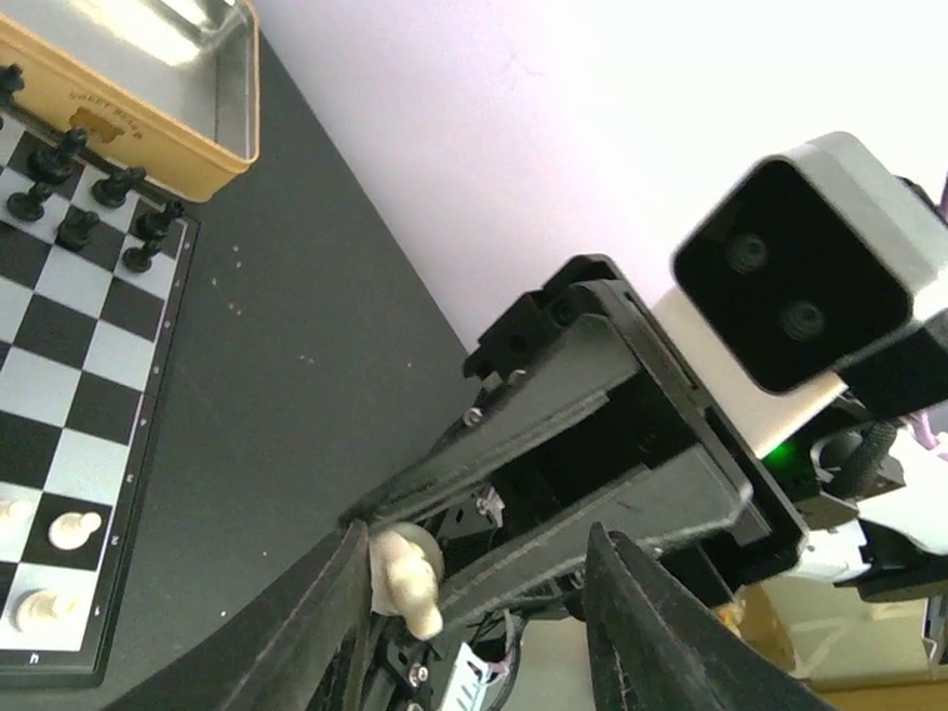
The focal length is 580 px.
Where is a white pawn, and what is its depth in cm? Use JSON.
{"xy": [70, 529], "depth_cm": 25.7}
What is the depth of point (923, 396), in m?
0.118
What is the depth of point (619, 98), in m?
0.566
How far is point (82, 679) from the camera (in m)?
0.250
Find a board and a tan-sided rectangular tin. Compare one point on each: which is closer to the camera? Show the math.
Board: at (86, 325), depth ≈ 30.3 cm
Tan-sided rectangular tin: at (156, 74), depth ≈ 42.7 cm
Depths: 30.3 < 42.7
Answer: board
